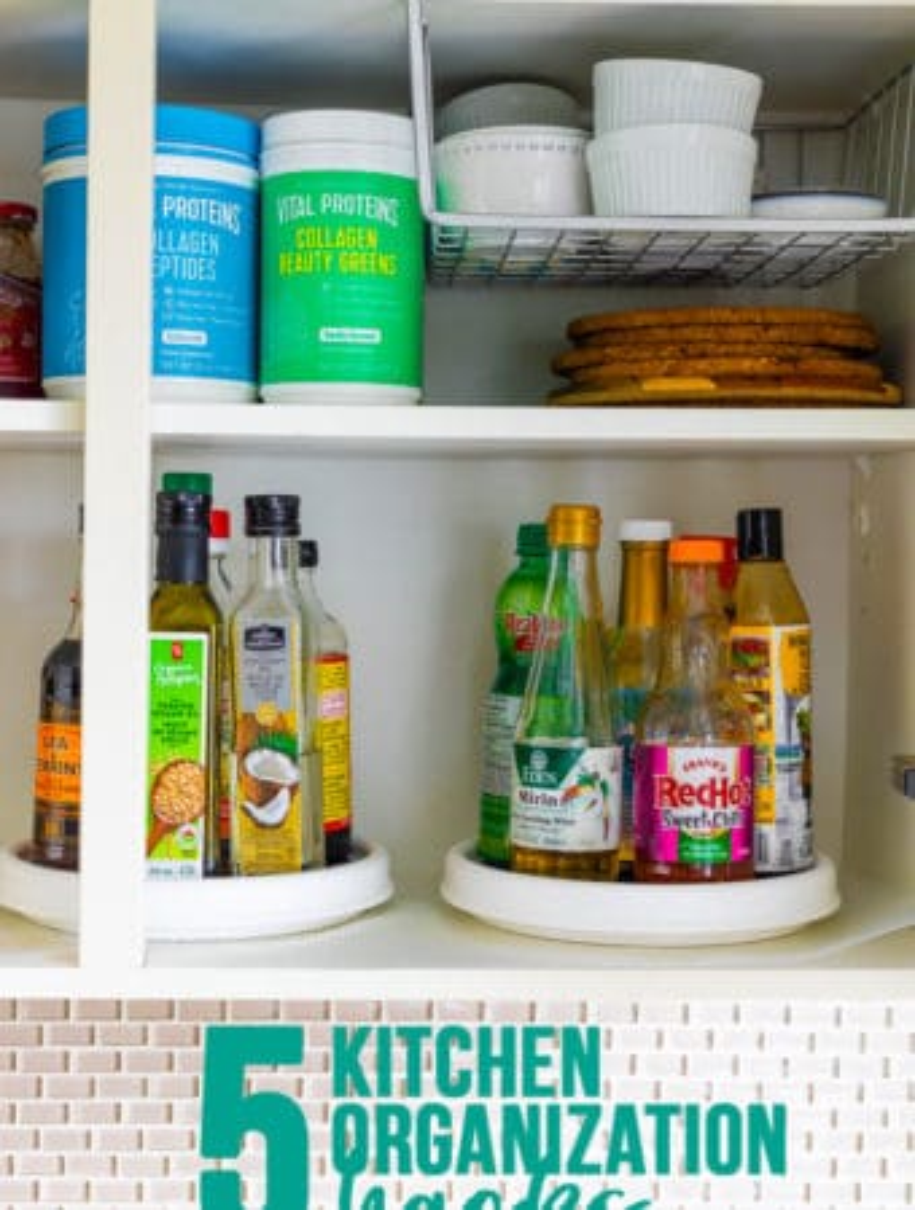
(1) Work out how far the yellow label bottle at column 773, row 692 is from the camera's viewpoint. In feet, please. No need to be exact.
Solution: 5 feet.
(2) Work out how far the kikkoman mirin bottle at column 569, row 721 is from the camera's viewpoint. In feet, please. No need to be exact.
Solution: 5 feet.
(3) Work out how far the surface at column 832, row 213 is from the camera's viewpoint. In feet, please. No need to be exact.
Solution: 5 feet.
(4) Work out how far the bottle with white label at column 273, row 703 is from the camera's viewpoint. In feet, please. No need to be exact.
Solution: 5 feet.
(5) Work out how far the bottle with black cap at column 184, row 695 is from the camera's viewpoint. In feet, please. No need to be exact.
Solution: 5 feet.
